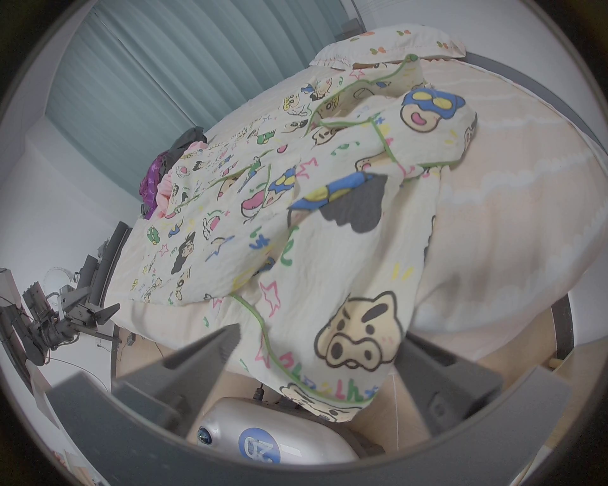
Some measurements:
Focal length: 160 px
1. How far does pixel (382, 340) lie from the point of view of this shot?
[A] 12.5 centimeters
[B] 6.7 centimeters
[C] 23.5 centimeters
B
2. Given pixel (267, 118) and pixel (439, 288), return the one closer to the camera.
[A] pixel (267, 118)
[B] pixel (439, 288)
B
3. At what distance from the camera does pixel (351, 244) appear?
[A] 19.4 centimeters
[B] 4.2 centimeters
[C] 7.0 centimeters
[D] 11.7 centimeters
C
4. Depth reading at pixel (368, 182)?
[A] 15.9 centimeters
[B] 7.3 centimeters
B
